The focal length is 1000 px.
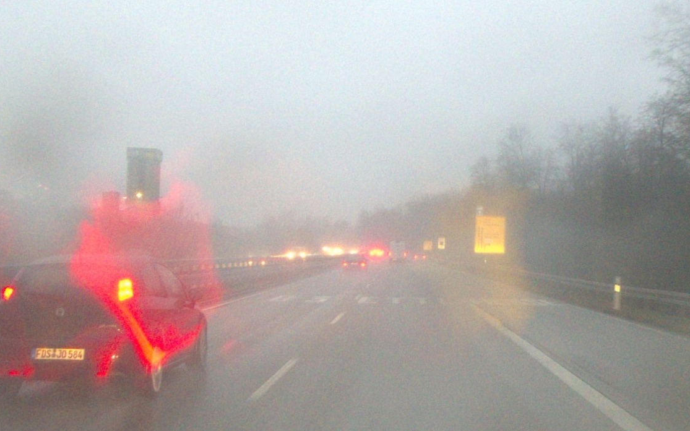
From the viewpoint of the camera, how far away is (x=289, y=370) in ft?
43.0

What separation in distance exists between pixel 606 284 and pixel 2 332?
23.3 m

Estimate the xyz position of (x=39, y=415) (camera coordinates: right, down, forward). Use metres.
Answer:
(-2.53, 1.59, 8.51)

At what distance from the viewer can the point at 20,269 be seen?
888 cm

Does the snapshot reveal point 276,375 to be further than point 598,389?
Yes

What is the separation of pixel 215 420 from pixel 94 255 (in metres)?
1.78

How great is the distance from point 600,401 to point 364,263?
58.8 m

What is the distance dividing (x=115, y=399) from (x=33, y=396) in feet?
2.16

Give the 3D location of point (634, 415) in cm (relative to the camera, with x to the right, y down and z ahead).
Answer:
(277, 183, 933)

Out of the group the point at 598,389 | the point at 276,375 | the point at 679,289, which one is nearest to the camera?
the point at 598,389

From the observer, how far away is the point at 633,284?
95.8 feet

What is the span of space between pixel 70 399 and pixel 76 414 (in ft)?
0.70

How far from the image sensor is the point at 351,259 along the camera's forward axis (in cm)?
6884

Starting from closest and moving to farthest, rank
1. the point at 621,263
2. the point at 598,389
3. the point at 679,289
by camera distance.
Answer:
1. the point at 598,389
2. the point at 621,263
3. the point at 679,289

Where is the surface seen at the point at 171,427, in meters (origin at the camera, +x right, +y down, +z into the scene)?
(-1.46, 1.72, 8.57)

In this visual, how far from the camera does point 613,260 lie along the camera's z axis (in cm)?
2944

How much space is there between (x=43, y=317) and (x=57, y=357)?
0.35 meters

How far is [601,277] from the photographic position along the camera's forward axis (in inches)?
1159

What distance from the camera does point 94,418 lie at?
28.1ft

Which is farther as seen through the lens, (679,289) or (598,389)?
(679,289)

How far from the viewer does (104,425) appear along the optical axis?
8.69m

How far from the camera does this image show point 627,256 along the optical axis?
29.3m
